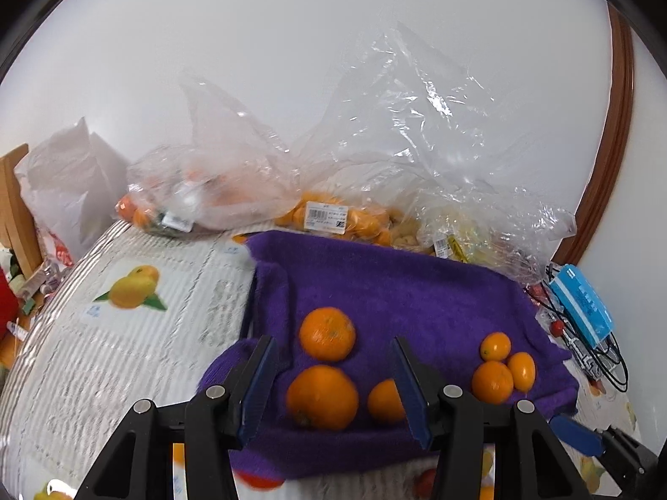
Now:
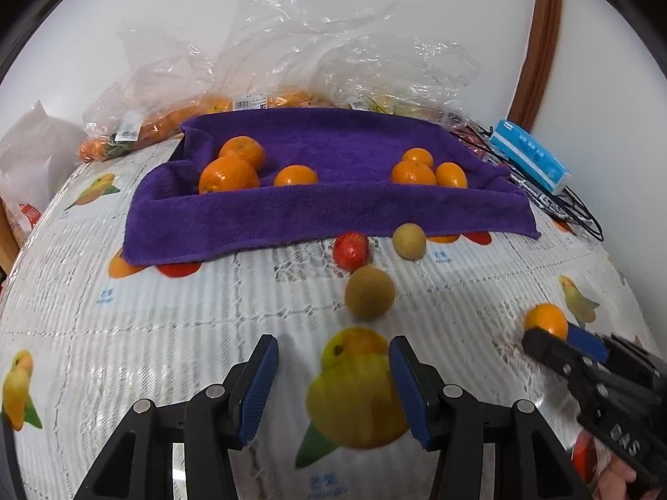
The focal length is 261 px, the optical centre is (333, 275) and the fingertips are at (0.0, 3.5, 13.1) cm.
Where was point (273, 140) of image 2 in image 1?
[352, 287]
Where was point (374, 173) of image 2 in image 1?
[455, 362]
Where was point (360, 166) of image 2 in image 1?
[441, 351]
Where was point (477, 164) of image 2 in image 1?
[543, 342]
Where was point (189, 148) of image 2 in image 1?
[261, 299]
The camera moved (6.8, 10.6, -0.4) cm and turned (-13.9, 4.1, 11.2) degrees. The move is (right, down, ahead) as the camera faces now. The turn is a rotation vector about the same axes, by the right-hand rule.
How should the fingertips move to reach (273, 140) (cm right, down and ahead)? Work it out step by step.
Match in image 1: (352, 287)
Lens distortion: too large to triangulate
Estimated depth ≈ 27.5 cm
Right of the camera ≈ -7.2 cm
Down from the camera ≈ -16.2 cm
Offset = (right, down, depth) - fingertips = (-7.2, -16.2, 27.5) - (0.0, 3.5, 13.1) = (-7.2, -19.7, 14.4) cm
Would the fingertips close on that exact spot? no
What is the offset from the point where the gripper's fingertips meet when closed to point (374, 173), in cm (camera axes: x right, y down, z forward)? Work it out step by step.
Match in image 1: (455, 362)
Lens distortion: too large to triangulate
Estimated depth ≈ 24.2 cm
Right of the camera ≈ 4.1 cm
Down from the camera ≈ -10.1 cm
Offset = (right, down, depth) - fingertips = (4.1, -10.1, 24.2) - (0.0, 3.5, 13.1) = (4.1, -13.6, 11.1) cm
Would the fingertips close on that exact spot? no
